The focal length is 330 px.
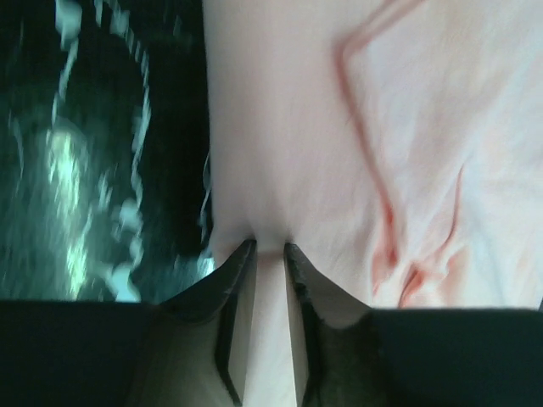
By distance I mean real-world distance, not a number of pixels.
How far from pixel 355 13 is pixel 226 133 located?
2.64 inches

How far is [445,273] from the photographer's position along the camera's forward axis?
0.605 ft

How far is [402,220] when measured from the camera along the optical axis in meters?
0.16

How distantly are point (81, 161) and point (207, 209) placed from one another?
0.05 metres

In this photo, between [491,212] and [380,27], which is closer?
[380,27]

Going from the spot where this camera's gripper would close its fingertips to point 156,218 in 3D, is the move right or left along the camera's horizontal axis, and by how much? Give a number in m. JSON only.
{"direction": "left", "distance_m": 0.045}

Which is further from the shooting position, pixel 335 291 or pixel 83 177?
pixel 83 177

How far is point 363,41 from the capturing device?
0.419 ft

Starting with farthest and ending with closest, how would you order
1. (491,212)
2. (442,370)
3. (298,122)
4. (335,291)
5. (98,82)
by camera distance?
1. (491,212)
2. (298,122)
3. (98,82)
4. (335,291)
5. (442,370)

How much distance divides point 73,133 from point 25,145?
16 millimetres

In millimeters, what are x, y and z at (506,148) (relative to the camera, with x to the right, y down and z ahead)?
(120, -30, 168)

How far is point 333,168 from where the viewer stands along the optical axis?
0.14m

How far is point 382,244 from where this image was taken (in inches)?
6.42

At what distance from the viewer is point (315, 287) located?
9.2 cm

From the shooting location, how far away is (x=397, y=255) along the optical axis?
6.64 inches

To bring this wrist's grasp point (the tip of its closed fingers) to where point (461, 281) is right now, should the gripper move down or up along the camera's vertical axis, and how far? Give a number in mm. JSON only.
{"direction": "down", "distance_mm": 24}

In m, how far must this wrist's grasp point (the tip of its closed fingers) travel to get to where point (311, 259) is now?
0.02

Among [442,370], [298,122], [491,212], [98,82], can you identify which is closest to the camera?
[442,370]

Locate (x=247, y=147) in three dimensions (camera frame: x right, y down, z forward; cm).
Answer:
(-1.0, -2.4, 13.2)

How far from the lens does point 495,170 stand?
171 mm

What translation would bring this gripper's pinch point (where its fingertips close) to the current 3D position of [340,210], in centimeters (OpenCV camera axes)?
(3.3, -1.7, 0.2)

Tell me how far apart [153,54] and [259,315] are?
0.394 ft

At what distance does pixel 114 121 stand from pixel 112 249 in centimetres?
5.2

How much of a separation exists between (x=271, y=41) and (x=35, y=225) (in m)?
0.11

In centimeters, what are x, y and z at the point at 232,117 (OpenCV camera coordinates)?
(-1.6, -3.4, 12.7)

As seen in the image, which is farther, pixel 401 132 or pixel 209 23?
pixel 401 132

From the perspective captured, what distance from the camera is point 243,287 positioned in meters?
0.09
